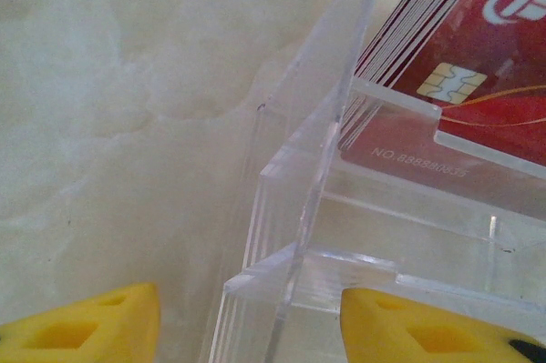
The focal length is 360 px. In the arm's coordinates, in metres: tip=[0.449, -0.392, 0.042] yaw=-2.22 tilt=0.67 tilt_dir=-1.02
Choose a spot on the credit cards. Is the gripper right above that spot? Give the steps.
Credit cards: at (491, 52)
Spot straight below the gripper: (232, 289)
Error right in the image ≈ 0.037 m
Error up in the image ≈ 0.054 m
Image right, in the arm's axes = (cos(yaw), sin(yaw)) = (cos(-2.22), sin(-2.22)) = (-0.605, -0.797)
Image up, in the arm's axes = (-sin(yaw), cos(yaw)) = (0.797, -0.605)
Move = error right · image right + error up · image up = 0.037 · (-0.605, -0.797) + 0.054 · (0.797, -0.605) = (0.021, -0.062) m
New position = tip + move = (0.449, -0.392) + (0.021, -0.062) = (0.470, -0.454) m
Distance to move = √(0.021² + (-0.062)²) = 0.065 m
Lined up (within 0.02 m)? 0.065 ≥ 0.02, so no
